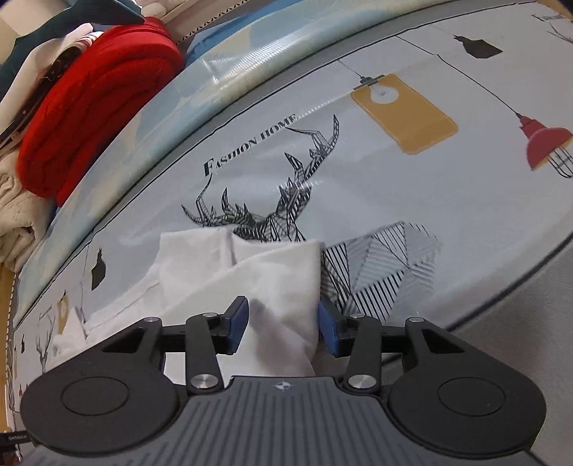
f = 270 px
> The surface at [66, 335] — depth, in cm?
approx. 33.0 cm
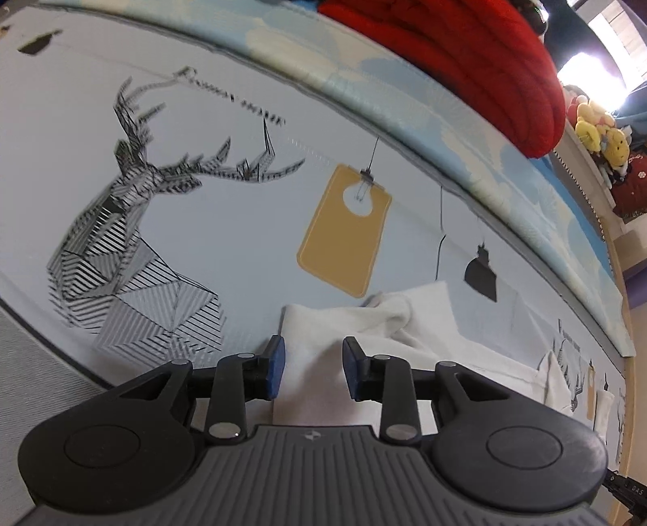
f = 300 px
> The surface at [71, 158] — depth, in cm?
approx. 16.0 cm
